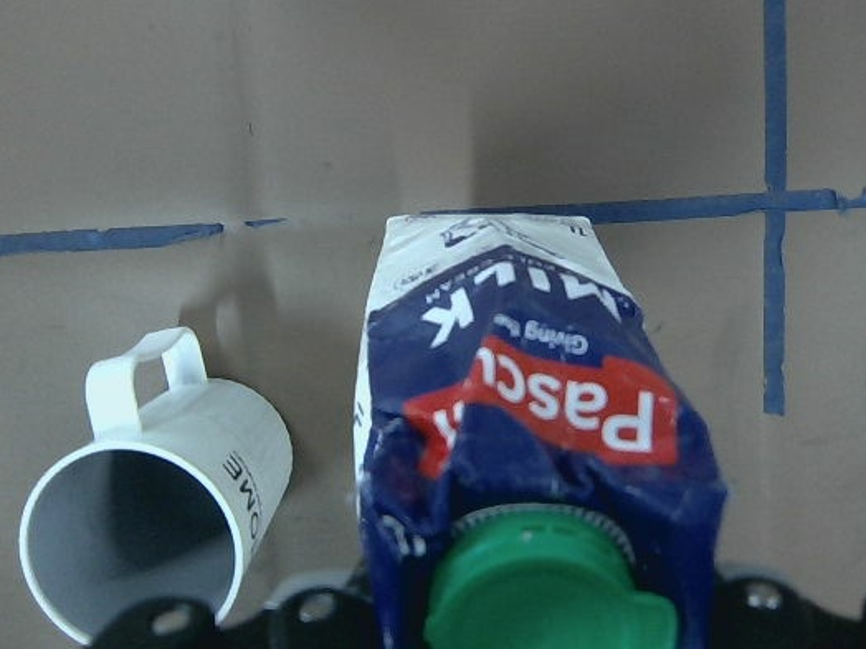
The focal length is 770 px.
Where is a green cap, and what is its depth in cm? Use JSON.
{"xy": [531, 578], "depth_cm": 11.0}
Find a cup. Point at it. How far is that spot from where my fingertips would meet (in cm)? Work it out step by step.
Where the fingertips would meet: pixel (523, 531), depth ≈ 16.0 cm
Cup: pixel (159, 509), depth ≈ 34.4 cm
Ahead = object depth - fingertip depth = 34.4 - 16.0 = 18.4 cm
Right of the fingertips ≈ -14.9 cm
Down from the fingertips ≈ 5.6 cm
Total distance = √(ahead² + right² + down²) = √(18.4² + (-14.9)² + 5.6²) = 24.3 cm
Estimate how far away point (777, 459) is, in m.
0.373
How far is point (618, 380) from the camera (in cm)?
13.6
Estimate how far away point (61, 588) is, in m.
0.284
